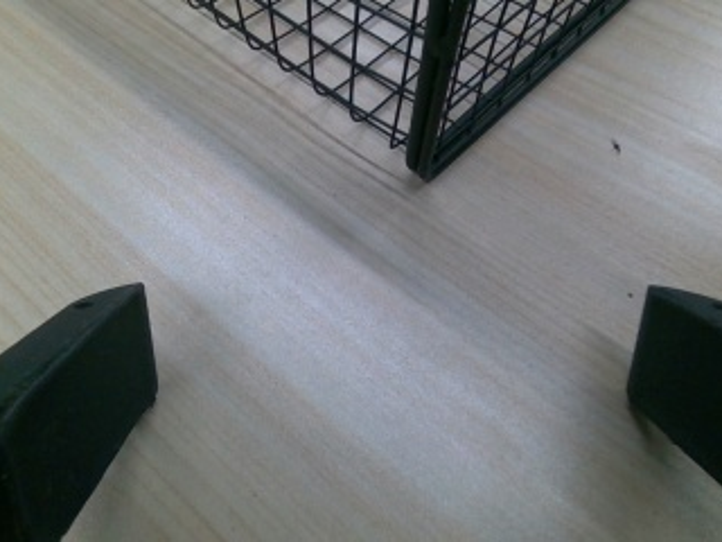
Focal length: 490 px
### closer one? the spot at (450, 251) / the spot at (675, 59)
spot at (450, 251)

### Which one is more distant from the lens: the spot at (238, 294) or the spot at (608, 141)?
spot at (608, 141)

### Looking at this photo, would you say the spot at (217, 405) is nearer to the camera than the spot at (626, 215)? Answer yes or no.
yes

### Need depth of the spot at (267, 254) from the camera. Answer in centimetres. Digits only.
10.9

